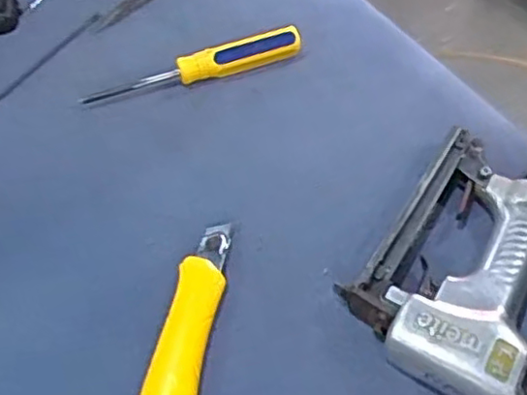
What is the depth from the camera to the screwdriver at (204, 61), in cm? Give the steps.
Opposite edges: (80, 101), (301, 40)
Actual size across the view: about 20.3 cm
Size in the image = sqrt((301 - 80)^2 + (101 - 40)^2) = 229 px
Focal length: about 650 px
Depth = focal length * actual size / size in the image = 650 * 20.3 / 229 = 57.6 cm
